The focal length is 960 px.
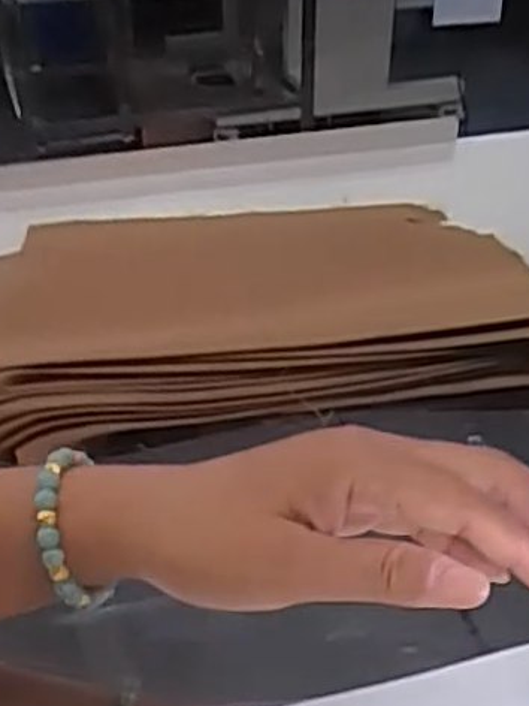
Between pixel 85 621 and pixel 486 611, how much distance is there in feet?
0.564

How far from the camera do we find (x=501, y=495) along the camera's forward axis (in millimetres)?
316

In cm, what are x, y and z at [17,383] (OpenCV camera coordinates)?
(-13.0, 1.6, 50.2)

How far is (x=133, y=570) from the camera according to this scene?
0.316 meters

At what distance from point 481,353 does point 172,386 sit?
0.175m

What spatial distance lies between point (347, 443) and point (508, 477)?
0.056 meters

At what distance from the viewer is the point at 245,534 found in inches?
11.64

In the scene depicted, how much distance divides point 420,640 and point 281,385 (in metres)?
0.183

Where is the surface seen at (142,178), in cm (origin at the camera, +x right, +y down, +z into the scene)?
(-10.4, -14.7, 83.3)

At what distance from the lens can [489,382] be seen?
54.6cm

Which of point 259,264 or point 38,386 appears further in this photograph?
point 259,264

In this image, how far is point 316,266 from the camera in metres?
0.803

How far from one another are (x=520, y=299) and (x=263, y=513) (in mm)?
336

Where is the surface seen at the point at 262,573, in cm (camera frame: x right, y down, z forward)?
(-0.1, 6.8, 29.1)

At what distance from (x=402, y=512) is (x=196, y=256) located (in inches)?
20.45

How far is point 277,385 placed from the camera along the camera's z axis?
0.528 m

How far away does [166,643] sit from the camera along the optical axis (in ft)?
1.352

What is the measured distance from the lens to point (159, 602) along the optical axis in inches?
15.95

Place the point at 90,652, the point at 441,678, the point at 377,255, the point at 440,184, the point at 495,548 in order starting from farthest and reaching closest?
the point at 440,184 → the point at 377,255 → the point at 90,652 → the point at 441,678 → the point at 495,548

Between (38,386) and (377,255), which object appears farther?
(377,255)

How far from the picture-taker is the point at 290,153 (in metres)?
0.849

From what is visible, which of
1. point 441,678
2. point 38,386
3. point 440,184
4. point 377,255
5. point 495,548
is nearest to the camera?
point 495,548
